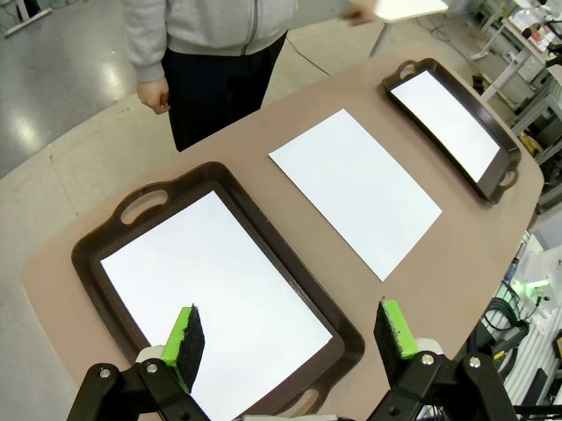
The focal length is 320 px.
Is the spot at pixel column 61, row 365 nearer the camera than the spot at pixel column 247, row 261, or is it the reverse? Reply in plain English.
Looks like the spot at pixel column 247, row 261.
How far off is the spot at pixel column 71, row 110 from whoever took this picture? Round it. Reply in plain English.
The depth is 150 cm.
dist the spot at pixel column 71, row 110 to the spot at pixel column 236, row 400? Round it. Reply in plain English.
Best guess: 182 cm.
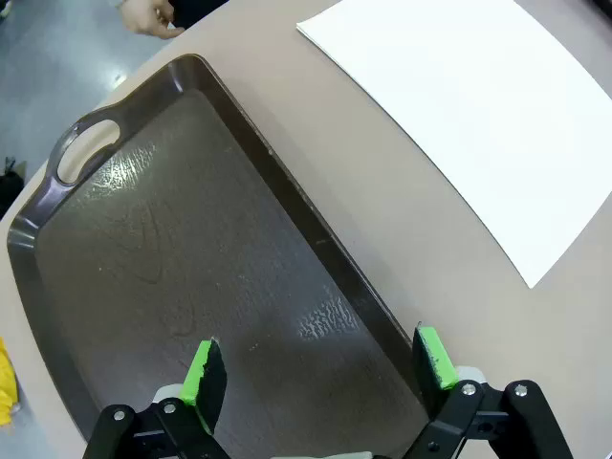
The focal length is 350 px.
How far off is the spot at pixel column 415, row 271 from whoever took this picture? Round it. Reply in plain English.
The depth is 23 cm.
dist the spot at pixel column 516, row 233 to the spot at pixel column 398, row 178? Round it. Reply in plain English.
Best guess: 10 cm.
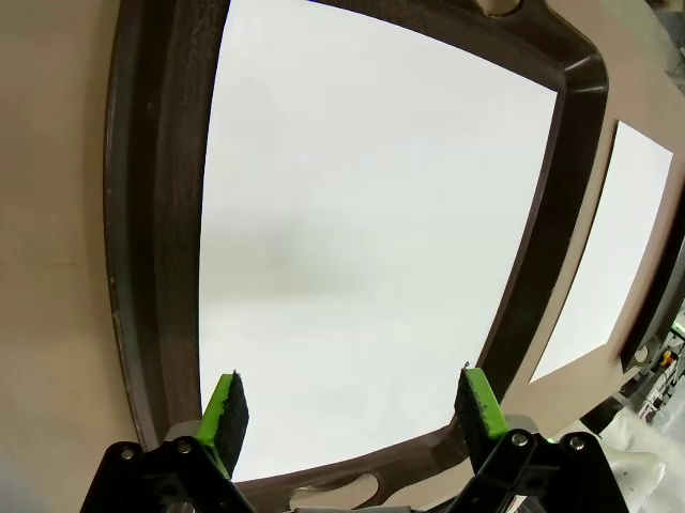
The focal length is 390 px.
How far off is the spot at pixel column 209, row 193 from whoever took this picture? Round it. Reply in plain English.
The depth is 16 cm.
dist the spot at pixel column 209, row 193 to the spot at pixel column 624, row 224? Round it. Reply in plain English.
Best guess: 43 cm.
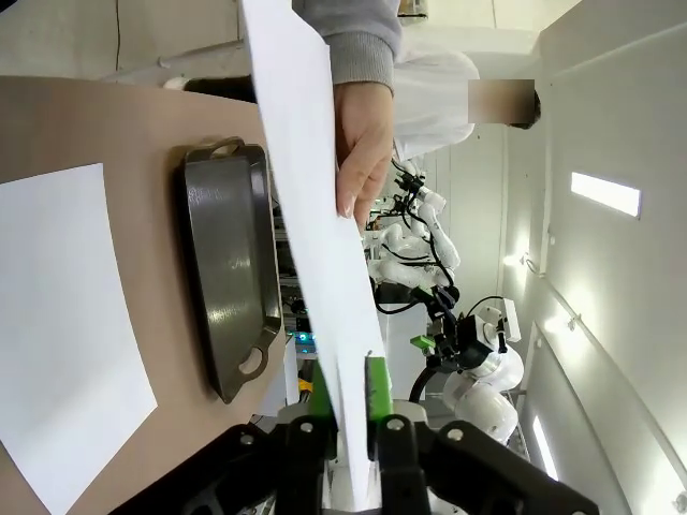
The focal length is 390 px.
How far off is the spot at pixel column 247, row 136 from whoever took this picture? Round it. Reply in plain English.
The depth is 71 cm.
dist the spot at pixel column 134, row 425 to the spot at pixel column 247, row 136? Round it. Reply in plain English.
Best guess: 54 cm.
